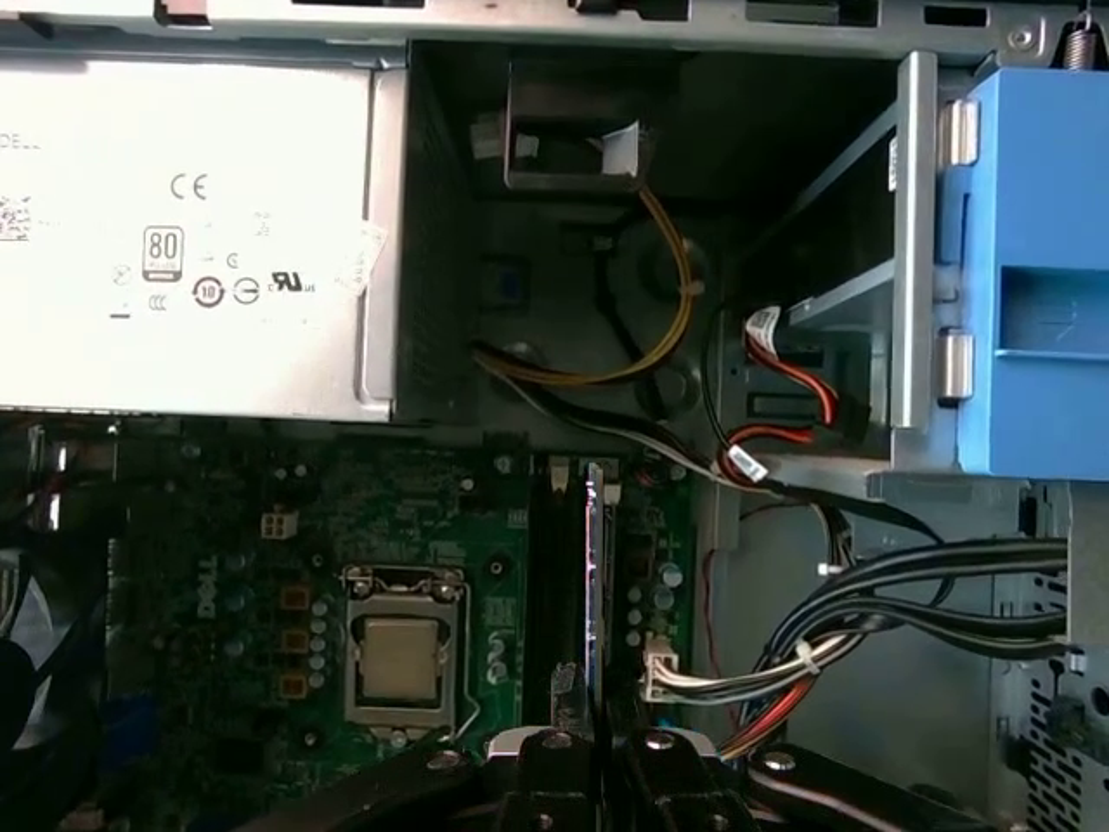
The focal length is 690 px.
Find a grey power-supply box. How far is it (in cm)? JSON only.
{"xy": [191, 226], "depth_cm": 14.6}
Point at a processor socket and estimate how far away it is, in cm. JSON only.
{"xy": [402, 659], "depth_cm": 27.9}
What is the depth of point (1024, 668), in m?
0.295
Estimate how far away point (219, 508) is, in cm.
28.7
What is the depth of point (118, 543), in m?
0.286
